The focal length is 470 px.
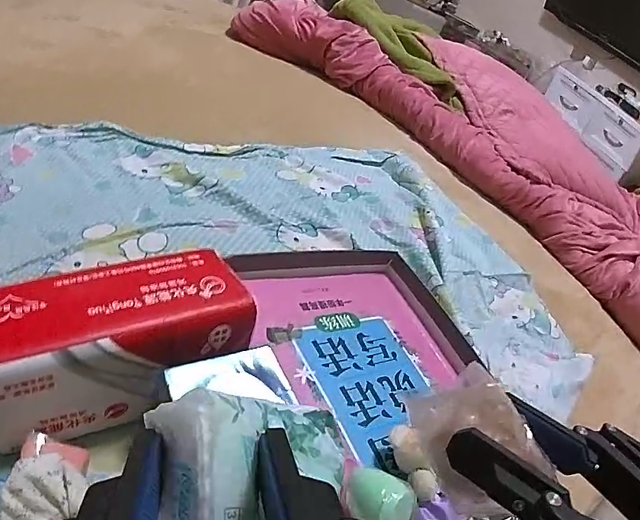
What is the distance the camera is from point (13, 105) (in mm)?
530

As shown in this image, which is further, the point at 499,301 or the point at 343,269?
the point at 499,301

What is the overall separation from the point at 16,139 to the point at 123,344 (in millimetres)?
390

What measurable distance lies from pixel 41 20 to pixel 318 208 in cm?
90.9

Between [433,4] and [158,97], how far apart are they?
2575 millimetres

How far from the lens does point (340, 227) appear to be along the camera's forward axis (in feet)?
1.834

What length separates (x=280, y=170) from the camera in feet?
2.056

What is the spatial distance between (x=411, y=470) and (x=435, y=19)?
285.5 centimetres

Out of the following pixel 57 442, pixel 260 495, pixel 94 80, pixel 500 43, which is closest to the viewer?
pixel 260 495

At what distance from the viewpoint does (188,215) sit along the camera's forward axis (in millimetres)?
479

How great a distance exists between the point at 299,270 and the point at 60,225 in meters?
0.234

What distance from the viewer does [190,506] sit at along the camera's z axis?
3.70 inches

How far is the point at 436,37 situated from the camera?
1.292 meters

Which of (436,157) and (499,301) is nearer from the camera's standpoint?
(499,301)

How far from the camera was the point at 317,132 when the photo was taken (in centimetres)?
78.6

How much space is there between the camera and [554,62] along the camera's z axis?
85.60 inches

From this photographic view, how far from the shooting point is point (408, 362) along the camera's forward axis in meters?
0.424

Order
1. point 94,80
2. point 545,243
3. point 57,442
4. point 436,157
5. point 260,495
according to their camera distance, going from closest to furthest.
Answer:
1. point 260,495
2. point 57,442
3. point 94,80
4. point 545,243
5. point 436,157

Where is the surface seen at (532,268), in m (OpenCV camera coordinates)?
(0.350, 0.004, 0.713)

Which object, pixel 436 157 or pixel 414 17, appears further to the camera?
pixel 414 17

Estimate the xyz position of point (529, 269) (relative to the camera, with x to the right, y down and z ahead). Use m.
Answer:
(0.342, 0.005, 0.707)

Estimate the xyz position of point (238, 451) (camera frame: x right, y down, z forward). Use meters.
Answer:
(-0.018, 0.045, 0.103)

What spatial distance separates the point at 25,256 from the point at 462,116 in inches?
35.70
